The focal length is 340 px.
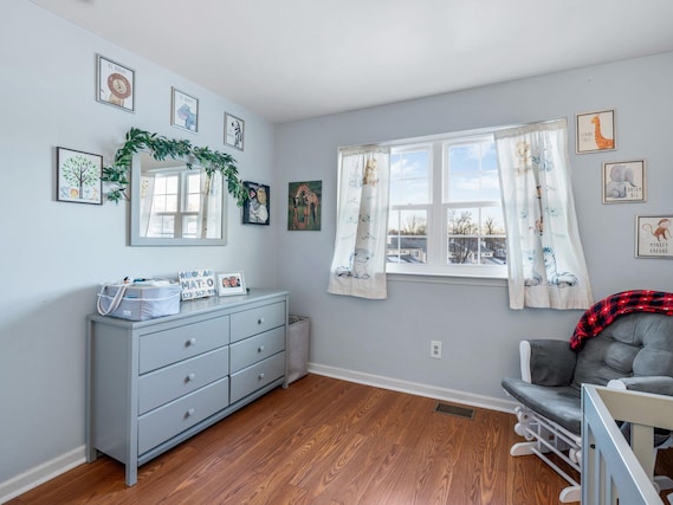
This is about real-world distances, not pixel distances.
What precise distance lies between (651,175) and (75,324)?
139 inches

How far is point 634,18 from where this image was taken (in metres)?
1.76

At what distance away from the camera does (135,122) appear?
7.09 feet

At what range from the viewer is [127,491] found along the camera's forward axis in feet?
5.50

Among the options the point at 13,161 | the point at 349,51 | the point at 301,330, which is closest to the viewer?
the point at 13,161

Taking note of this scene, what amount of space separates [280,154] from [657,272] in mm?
3076

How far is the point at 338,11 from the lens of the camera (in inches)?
68.6

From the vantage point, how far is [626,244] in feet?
7.07

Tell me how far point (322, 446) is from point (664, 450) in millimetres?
2071

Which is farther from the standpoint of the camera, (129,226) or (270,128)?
(270,128)

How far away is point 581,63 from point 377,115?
56.8 inches

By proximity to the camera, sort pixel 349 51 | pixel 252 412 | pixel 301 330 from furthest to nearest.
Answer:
pixel 301 330 → pixel 252 412 → pixel 349 51

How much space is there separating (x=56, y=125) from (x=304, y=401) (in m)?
2.37

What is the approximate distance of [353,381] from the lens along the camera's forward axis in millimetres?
3036

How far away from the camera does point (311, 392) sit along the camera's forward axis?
2817 mm

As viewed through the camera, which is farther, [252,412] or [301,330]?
[301,330]

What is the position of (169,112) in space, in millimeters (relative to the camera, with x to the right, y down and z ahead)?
(-1172, -981, 2386)

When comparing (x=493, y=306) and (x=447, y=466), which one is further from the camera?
(x=493, y=306)

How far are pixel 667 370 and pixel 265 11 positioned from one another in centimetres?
274

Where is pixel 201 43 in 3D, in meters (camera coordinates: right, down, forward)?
(-0.81, -1.27, 2.05)

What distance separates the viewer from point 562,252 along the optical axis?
2.28 m

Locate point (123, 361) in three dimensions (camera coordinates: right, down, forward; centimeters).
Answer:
(-110, 56, 176)

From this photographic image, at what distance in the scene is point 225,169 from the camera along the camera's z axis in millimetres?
2721
